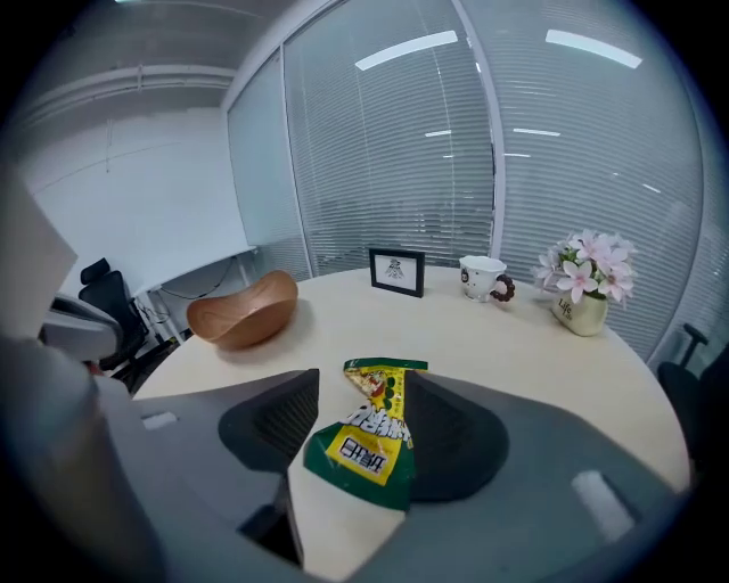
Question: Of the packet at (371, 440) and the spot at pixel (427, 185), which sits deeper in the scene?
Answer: The spot at pixel (427, 185).

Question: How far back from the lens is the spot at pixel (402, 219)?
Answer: ~73 cm.

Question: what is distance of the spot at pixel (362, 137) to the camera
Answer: ~65 cm.

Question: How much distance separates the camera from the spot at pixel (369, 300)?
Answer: ~43 cm.

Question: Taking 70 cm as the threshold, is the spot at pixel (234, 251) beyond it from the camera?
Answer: Yes.

